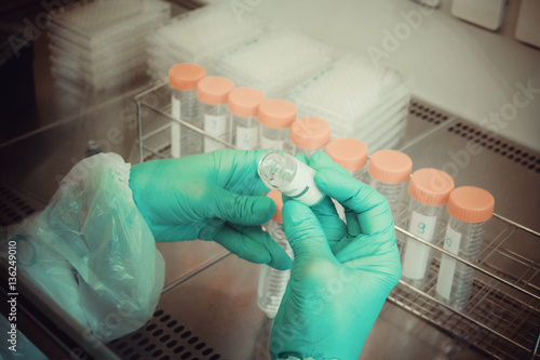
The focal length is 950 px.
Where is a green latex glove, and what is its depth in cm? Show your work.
Position in the image: (210, 202)
Edge pixels: (132, 172), (289, 258)
Size in the image = √((289 − 132)² + (258 − 172)²) = 179 px
Actual size ≈ 13.5 cm
Depth = focal length × actual size ÷ size in the image = 950 × 13.5 ÷ 179 = 71.6 cm
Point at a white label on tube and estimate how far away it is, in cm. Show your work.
Position in the image: (448, 263)
Edge pixels: (443, 297), (453, 229)
Size in the image = √((453 − 443)² + (297 − 229)²) = 69 px
Actual size ≈ 5.3 cm
Depth = focal length × actual size ÷ size in the image = 950 × 5.3 ÷ 69 = 73.0 cm
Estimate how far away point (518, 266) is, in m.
0.77
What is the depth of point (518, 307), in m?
0.74
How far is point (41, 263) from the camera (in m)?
0.70
